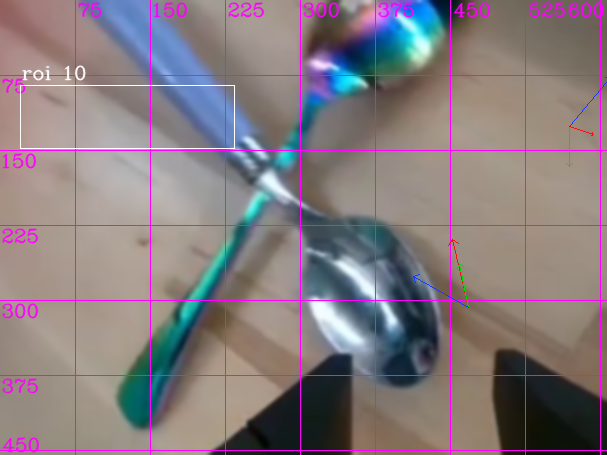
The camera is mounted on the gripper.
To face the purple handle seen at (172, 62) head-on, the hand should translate 7.0 cm left and 5.7 cm up.
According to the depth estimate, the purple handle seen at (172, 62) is 16.8 cm from the camera.
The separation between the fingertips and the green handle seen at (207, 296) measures 9.4 cm.
